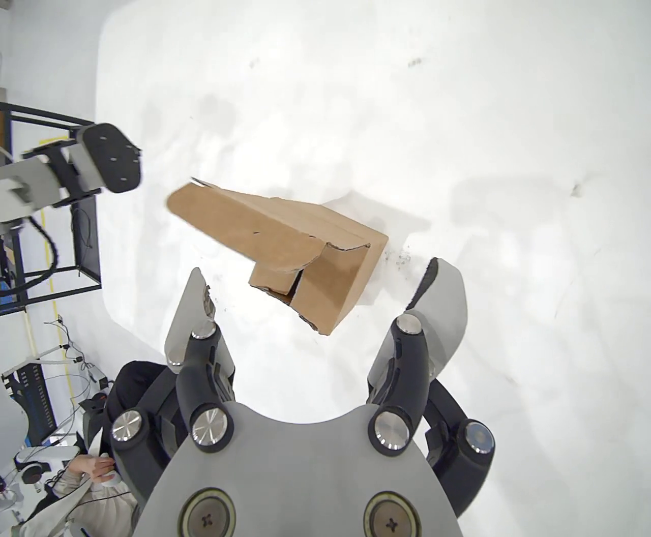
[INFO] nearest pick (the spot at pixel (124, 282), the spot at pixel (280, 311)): spot at pixel (280, 311)
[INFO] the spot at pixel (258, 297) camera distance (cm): 32
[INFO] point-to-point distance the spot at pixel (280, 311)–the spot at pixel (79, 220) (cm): 167
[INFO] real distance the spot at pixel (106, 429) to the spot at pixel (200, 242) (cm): 113
